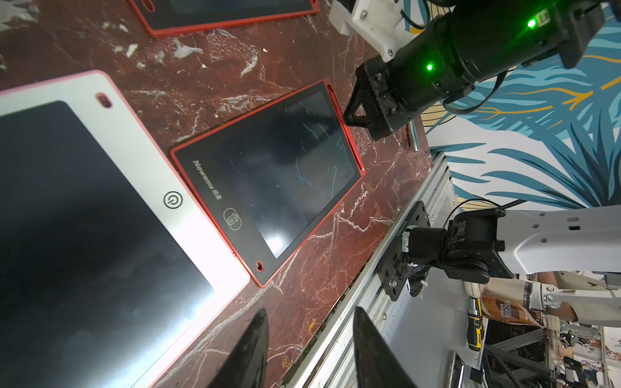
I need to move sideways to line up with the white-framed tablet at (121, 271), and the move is 12.9 centimeters to the left.
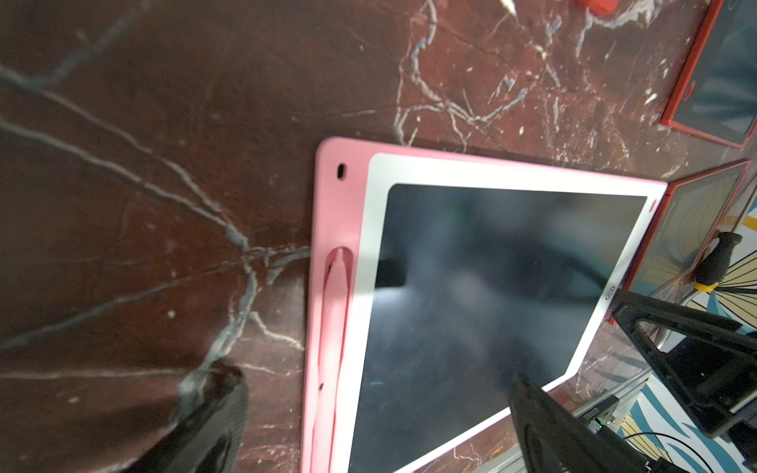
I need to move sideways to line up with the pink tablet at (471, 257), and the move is 4.4 centimeters to the right.
